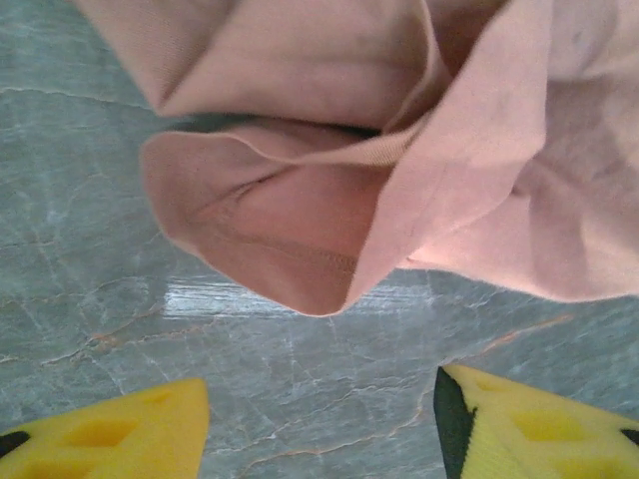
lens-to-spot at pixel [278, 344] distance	184 millimeters
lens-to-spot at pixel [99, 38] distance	128 millimeters
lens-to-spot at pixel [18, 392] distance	167 millimeters
